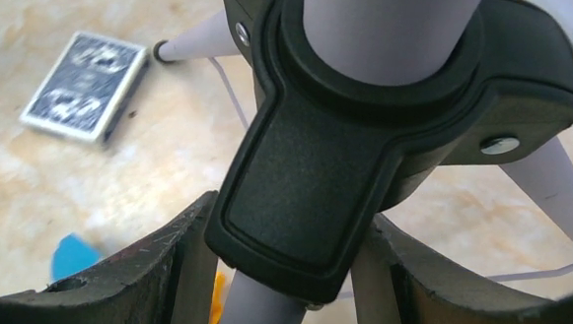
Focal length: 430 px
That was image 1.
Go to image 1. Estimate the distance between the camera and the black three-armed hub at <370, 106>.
~99 mm

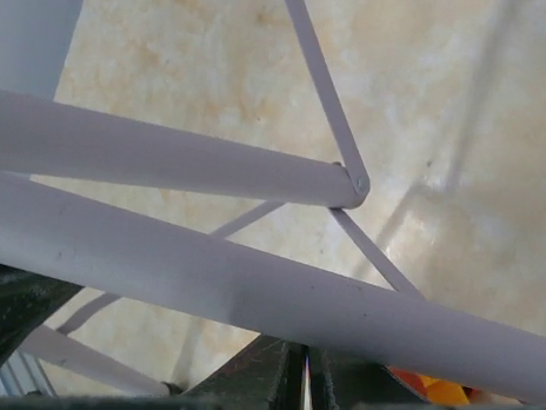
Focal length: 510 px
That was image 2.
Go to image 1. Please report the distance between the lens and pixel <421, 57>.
~93 mm

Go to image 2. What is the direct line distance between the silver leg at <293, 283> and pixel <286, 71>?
~251 mm

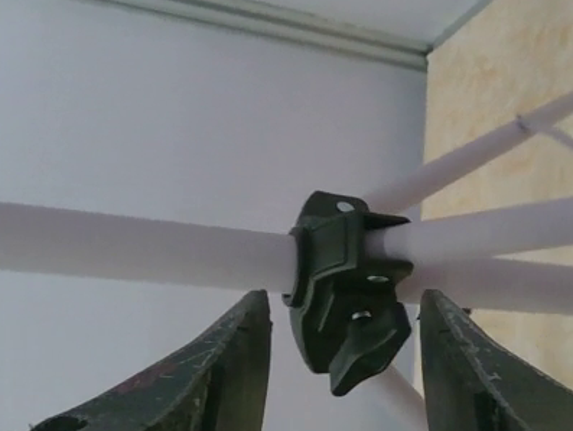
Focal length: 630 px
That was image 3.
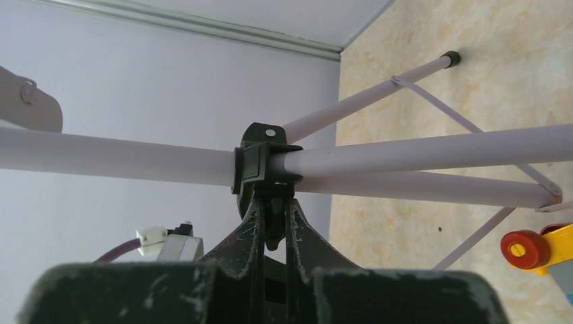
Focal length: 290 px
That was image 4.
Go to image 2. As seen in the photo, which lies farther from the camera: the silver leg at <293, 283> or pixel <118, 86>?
pixel <118, 86>

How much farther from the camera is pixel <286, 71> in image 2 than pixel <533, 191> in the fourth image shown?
108 mm

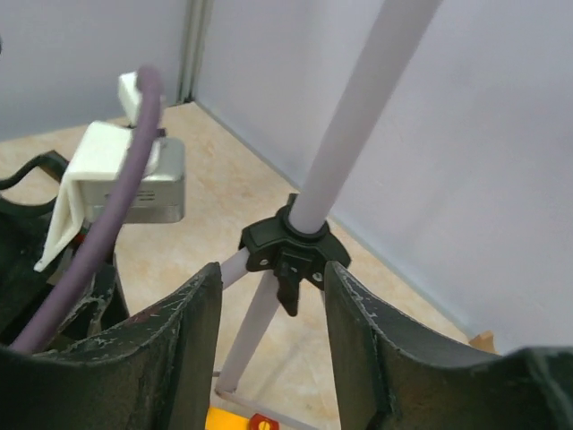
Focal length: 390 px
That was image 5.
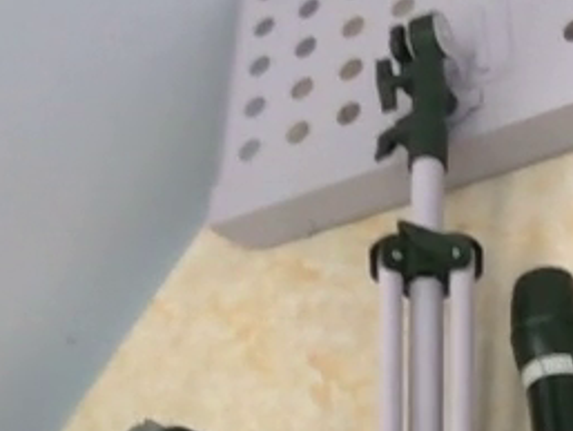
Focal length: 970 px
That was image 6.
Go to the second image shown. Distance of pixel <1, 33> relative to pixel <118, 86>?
~170 mm

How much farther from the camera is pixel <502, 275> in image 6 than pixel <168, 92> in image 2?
192 mm

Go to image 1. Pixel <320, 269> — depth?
~95 mm

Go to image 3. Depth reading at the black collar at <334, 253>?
~183 mm

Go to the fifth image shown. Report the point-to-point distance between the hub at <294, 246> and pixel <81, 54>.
~587 mm

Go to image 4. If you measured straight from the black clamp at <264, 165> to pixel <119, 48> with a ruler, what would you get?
~672 mm

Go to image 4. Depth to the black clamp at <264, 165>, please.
~135 mm

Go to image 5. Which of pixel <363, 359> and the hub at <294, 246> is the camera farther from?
the hub at <294, 246>

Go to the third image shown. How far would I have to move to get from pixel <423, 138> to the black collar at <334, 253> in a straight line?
~647 mm

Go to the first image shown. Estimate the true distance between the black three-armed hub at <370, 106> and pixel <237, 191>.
~37 mm

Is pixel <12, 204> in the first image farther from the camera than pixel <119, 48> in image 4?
no

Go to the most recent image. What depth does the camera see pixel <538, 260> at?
~583 mm

